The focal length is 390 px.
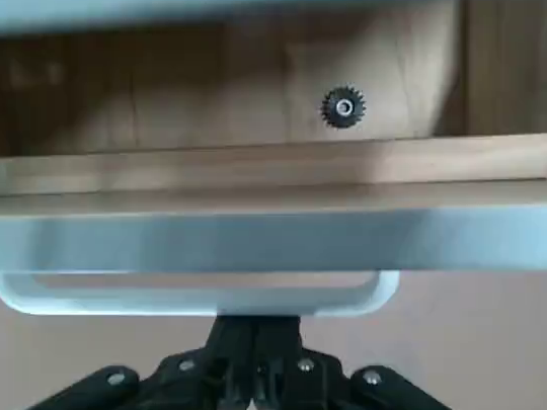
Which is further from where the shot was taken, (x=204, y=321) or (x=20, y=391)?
(x=20, y=391)

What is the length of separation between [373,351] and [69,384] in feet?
1.21

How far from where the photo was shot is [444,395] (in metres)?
0.42

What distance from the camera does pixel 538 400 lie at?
404 millimetres

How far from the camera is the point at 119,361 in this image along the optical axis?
0.47 m

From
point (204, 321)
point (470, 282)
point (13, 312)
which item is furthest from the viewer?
point (13, 312)

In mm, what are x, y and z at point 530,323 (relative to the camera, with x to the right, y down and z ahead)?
(264, 122, 394)

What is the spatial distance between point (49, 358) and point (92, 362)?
5.7cm

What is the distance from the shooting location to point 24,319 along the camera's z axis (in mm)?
481

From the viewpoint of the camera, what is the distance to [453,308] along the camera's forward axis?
0.40 m

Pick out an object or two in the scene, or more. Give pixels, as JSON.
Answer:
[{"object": "white handle", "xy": [190, 296]}]

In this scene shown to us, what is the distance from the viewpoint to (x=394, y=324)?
0.41 m

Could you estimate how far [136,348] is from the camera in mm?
464

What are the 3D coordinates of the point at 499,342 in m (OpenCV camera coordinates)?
(0.236, 0.144, 0.401)

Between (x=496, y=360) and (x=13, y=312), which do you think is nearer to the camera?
(x=496, y=360)

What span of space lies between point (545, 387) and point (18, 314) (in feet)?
1.97

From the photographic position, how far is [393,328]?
0.41 meters

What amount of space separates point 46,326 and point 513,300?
52.8 centimetres
